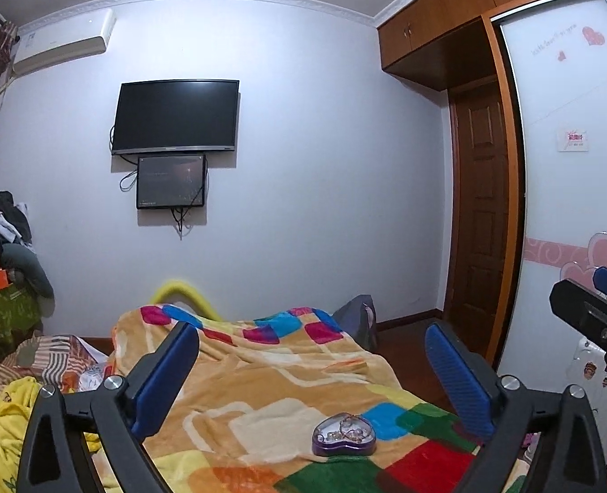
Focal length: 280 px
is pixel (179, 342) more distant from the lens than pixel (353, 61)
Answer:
no
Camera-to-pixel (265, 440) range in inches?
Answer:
approximately 15.0 inches
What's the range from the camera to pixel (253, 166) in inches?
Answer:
approximately 61.2 inches
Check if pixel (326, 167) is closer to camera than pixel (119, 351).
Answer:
no
